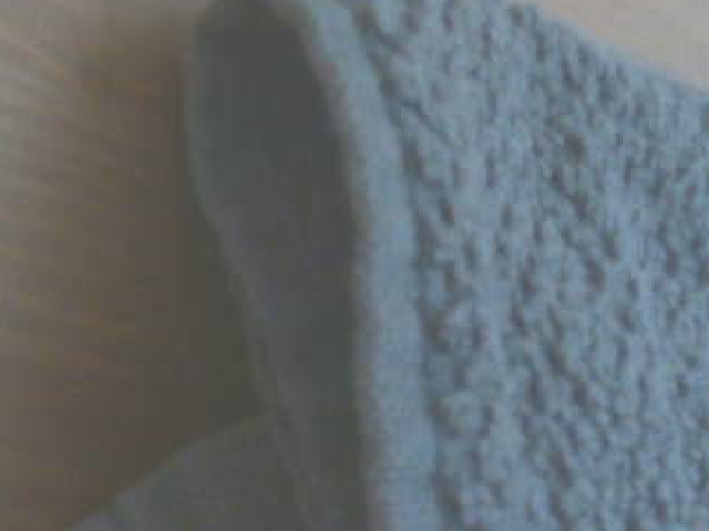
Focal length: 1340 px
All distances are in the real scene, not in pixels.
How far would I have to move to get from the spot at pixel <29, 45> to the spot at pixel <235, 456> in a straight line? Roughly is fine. The spot at pixel <29, 45> and the spot at pixel <235, 456> are 4 centimeters apart.
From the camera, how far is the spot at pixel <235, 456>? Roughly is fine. The spot at pixel <235, 456> appears at a camera distance of 13 centimeters.
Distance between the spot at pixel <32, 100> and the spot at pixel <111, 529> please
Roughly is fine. The estimated distance from the spot at pixel <111, 529> to the spot at pixel <32, 100> is 4 centimeters.
